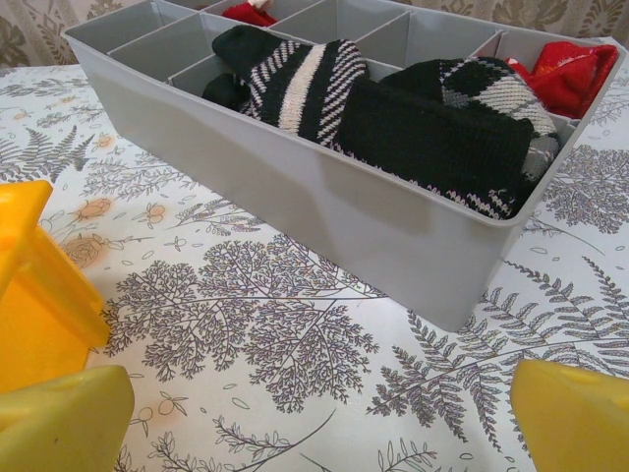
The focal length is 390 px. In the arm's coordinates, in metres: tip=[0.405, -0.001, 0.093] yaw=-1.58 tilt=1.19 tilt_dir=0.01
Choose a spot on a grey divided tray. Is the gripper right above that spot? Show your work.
Grey divided tray: at (324, 216)
Spot straight below the gripper: (333, 462)
Offset right in the picture ≈ 0.001 m
Offset up in the picture ≈ 0.096 m
Picture right, in the arm's axes = (cos(yaw), sin(yaw)) = (cos(-1.58), sin(-1.58)) = (-0.009, -1.000)
Picture up, in the arm's axes = (-sin(yaw), cos(yaw)) = (1.000, -0.009)
Move = offset right × picture right + offset up × picture up = 0.001 × (-0.009, -1.000) + 0.096 × (1.000, -0.009) = (0.096, -0.002) m
Goal = tip + move = (0.405, -0.001) + (0.096, -0.002) = (0.501, -0.003) m
Distance to move = √(0.096² + (-0.002)²) = 0.096 m
Lined up (within 0.02 m)? 0.096 ≥ 0.02, so no
